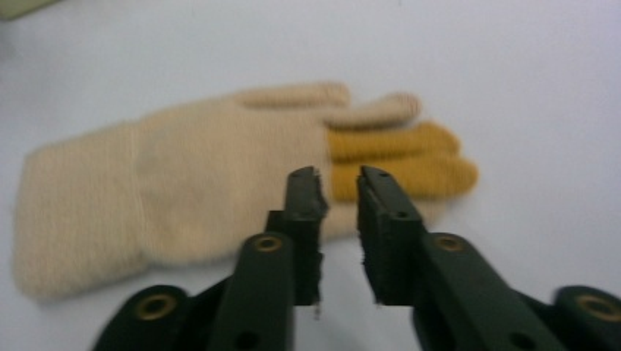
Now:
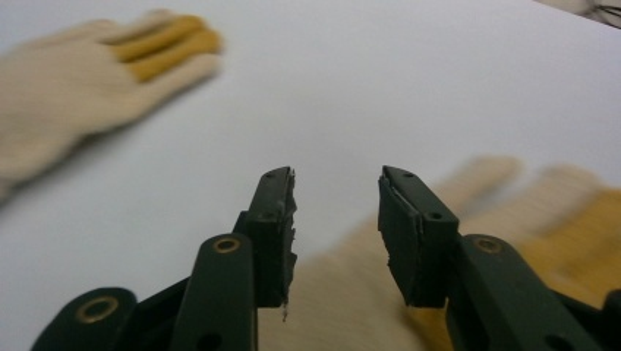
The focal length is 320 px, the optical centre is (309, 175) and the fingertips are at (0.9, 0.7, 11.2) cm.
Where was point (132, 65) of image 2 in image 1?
[343, 166]
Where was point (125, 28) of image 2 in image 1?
[355, 113]
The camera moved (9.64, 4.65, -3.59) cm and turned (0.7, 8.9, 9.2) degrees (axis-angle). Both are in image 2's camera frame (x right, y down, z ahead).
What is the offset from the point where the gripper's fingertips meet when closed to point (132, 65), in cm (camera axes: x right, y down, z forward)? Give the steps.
Same point in image 1: (343, 166)
Lens distortion: small
Without the rotation = (343, 166) rotated by (-0.7, -8.9, -9.2) degrees = (292, 169)
Parallax in x = 292 − 132 = 160 px
Pixels from centre = 292 − 309 = -17 px
Depth = (focal length × move right − pixels from centre × move ahead) ÷ parallax = (320 × 9.64 − (-17) × (-3.59)) ÷ 160 = (3084.8 − 61.03) ÷ 160 = 3023.77 ÷ 160 = 18.9 cm
Right of the camera ≈ -10.6 cm
Down from the camera ≈ -6.6 cm
Offset = (right, down, depth) − fingertips = (-10.6, -6.6, 18.9) − (0.9, 0.7, 11.2) = (-11.5, -7.3, 7.7) cm
Between the fingers? no
